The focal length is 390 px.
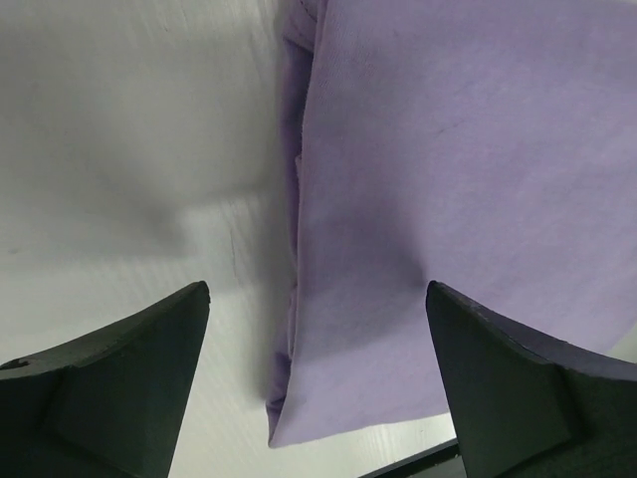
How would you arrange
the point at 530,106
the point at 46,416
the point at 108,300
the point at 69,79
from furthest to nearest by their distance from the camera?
the point at 108,300 → the point at 530,106 → the point at 69,79 → the point at 46,416

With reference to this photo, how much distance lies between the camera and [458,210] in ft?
0.506

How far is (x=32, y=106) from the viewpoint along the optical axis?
0.380ft

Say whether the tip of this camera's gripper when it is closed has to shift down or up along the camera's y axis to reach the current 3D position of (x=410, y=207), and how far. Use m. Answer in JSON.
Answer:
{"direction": "up", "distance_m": 0.032}

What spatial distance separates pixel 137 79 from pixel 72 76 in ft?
0.058

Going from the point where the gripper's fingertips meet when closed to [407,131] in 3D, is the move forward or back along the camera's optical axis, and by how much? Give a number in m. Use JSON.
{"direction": "back", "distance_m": 0.022}

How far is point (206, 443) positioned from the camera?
9.71 inches

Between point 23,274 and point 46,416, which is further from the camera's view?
point 23,274

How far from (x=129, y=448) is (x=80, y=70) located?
105 mm

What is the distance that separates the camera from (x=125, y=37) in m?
0.112

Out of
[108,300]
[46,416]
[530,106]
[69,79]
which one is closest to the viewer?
[46,416]

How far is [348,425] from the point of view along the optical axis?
0.218 metres

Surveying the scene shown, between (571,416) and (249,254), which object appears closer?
(571,416)

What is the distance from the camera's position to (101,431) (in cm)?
7.7

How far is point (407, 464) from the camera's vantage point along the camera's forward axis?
35.8 cm

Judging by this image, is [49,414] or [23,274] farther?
[23,274]

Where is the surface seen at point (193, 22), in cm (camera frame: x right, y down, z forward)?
(-3.7, -6.7, 11.5)

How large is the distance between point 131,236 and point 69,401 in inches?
3.59

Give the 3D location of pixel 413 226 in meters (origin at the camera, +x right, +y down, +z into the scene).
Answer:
(0.037, -0.008, 0.150)

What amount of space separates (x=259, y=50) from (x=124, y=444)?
0.116 m

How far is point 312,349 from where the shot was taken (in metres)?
0.166

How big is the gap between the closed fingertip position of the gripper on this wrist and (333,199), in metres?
0.038

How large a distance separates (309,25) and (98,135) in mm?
76

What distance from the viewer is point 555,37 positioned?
128 millimetres

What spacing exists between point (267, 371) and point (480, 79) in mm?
173

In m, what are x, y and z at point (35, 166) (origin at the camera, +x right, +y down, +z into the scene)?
(-0.091, -0.026, 0.126)

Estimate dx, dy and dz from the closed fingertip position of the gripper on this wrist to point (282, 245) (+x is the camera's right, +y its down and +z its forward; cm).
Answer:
(-1.4, -1.8, 1.9)
